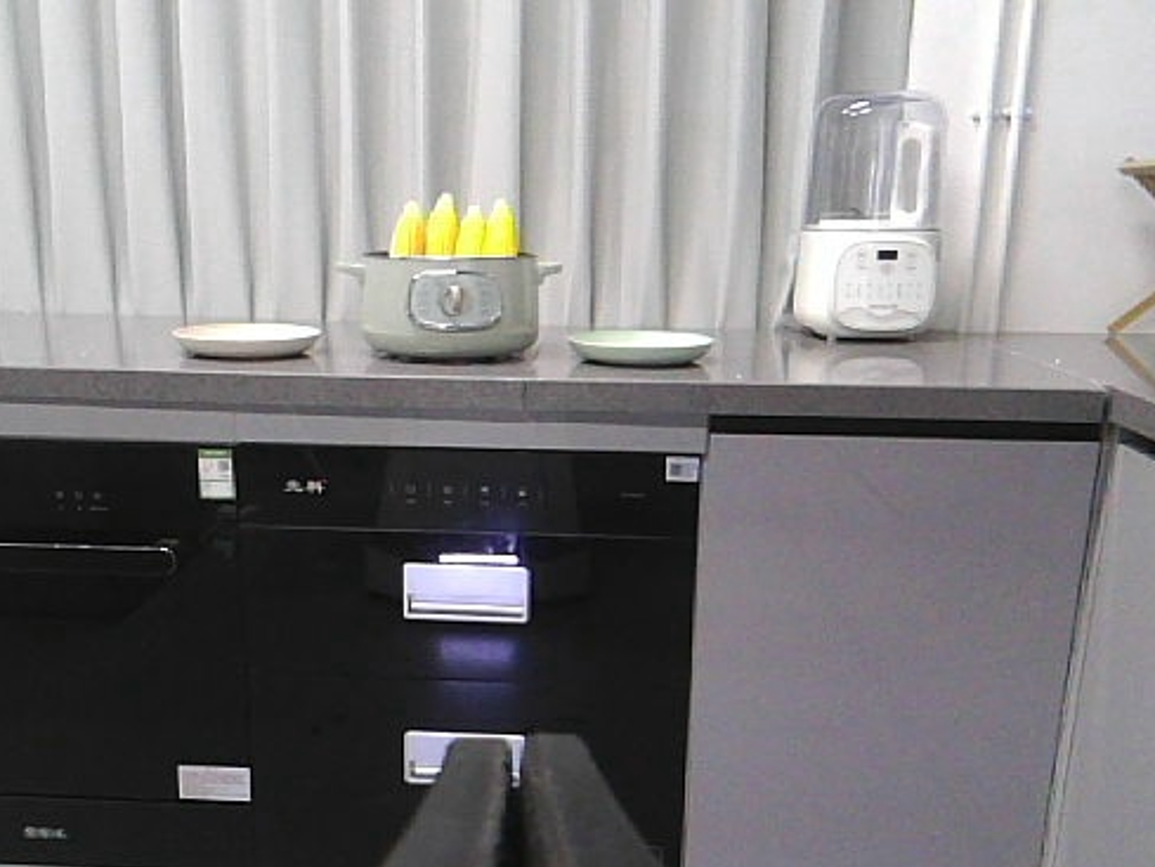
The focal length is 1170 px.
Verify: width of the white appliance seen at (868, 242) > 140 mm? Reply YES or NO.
YES

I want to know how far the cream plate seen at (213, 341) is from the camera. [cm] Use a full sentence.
From the viewpoint of this photo, the cream plate seen at (213, 341) is 152.0 cm away.

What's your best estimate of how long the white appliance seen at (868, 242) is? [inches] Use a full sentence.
Tip to tip, the white appliance seen at (868, 242) measures about 14.2 in.

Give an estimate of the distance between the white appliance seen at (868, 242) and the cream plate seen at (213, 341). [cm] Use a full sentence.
The distance separating the white appliance seen at (868, 242) and the cream plate seen at (213, 341) is roughly 96.0 cm.

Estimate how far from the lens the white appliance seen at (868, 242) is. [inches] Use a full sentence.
The estimated depth of the white appliance seen at (868, 242) from the camera is 68.8 in.

